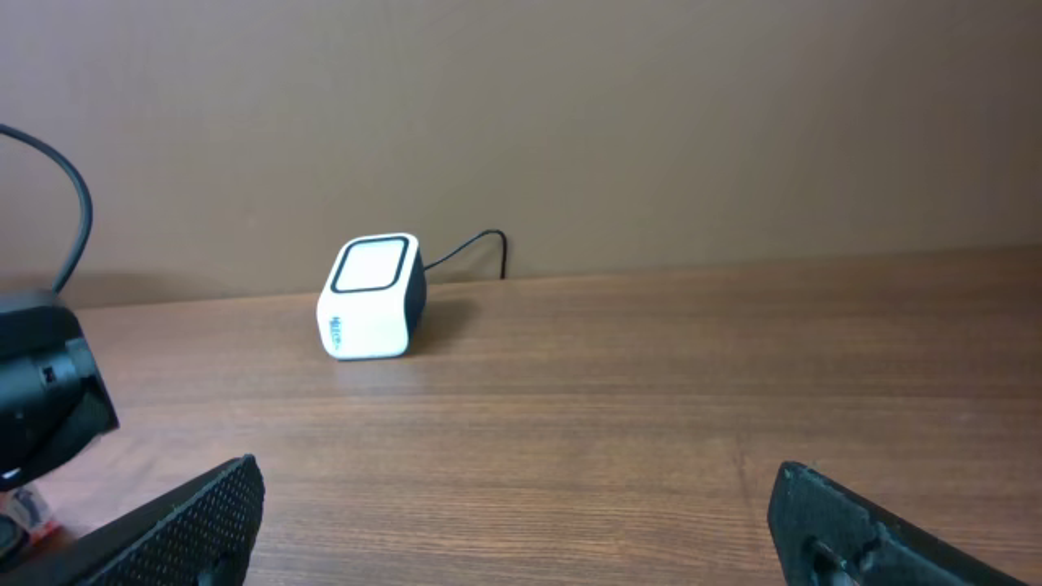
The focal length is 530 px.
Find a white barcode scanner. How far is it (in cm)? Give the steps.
Position in the image: (375, 293)
Endpoints: (319, 296), (425, 296)
Size in pixels = 425 - 319 = 106 px
Physical size ≈ 10.3 cm
Depth = focal length * physical size / size in pixels = 530 * 10.3 / 106 = 51.5 cm
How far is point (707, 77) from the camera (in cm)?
52.1
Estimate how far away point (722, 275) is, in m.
0.578
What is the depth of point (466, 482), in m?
0.351
